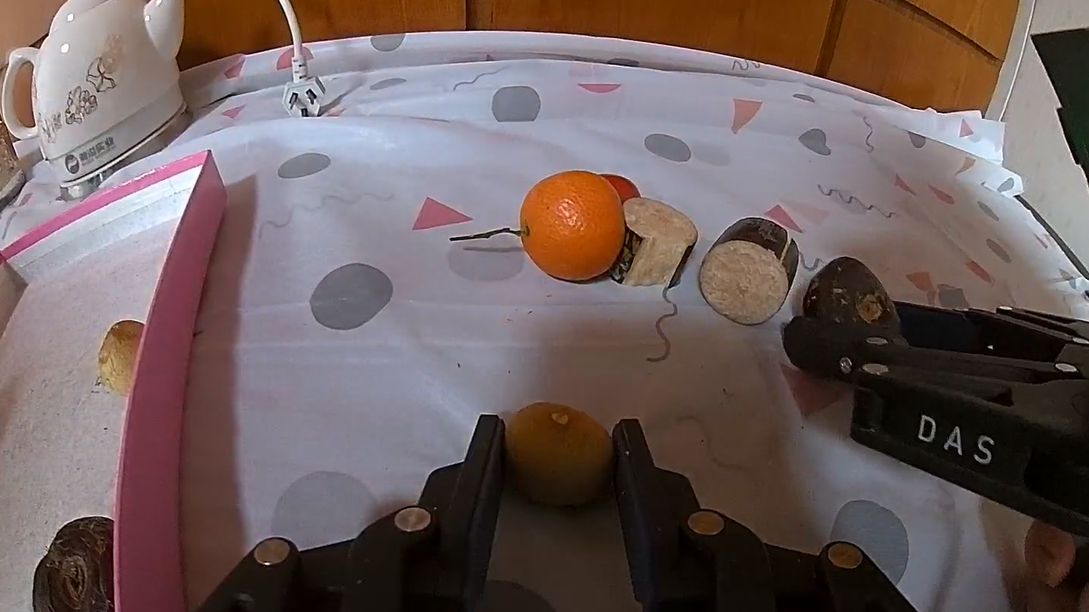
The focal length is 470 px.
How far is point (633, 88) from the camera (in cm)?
28.5
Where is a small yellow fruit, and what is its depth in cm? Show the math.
Position in the image: (561, 456)
Edge pixels: (506, 453), (612, 453)
Apparent size = 612 - 506 = 106 px
Physical size ≈ 2.6 cm
Depth = focal length * physical size / apparent size = 470 * 2.6 / 106 = 11.5 cm
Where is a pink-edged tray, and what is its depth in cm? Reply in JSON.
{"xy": [176, 202], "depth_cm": 18.3}
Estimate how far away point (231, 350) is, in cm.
13.2
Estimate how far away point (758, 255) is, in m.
0.15
